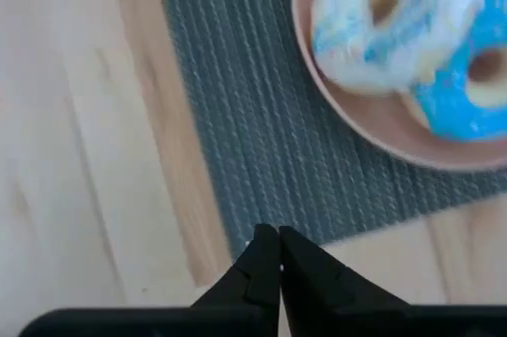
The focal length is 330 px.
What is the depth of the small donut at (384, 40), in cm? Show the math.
Physical size ≈ 6.9 cm
Edges: (313, 47), (457, 47)
Size in pixels = 457 − 313 = 144 px
Distance = focal length × physical size / size in pixels = 330 × 6.9 / 144 = 15.8 cm
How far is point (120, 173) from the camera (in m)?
0.202
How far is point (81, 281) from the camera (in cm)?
20.1
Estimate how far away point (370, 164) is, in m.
0.210
